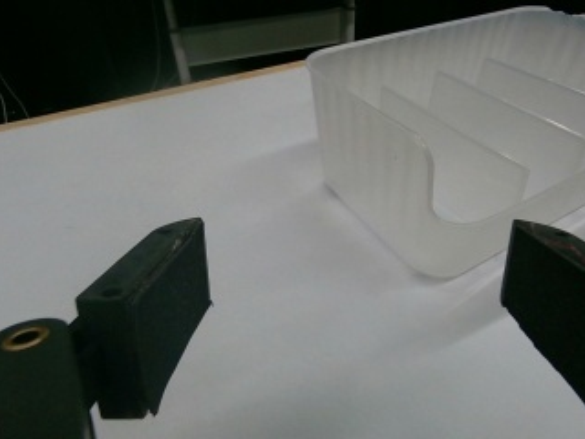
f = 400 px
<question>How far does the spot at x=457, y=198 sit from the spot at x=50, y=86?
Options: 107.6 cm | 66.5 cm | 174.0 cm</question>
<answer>174.0 cm</answer>
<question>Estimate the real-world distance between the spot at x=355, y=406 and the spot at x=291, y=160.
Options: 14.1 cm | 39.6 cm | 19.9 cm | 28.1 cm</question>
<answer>19.9 cm</answer>
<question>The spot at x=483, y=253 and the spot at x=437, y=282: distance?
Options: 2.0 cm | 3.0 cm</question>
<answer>3.0 cm</answer>
